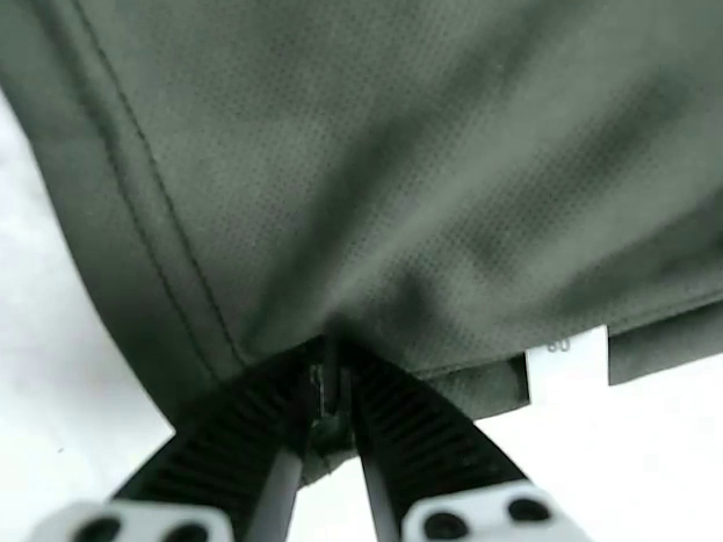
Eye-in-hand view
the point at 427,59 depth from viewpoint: 10.1 cm.
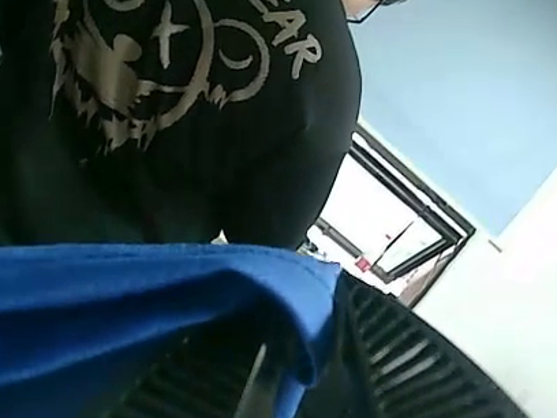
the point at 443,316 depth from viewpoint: 243.1 cm.
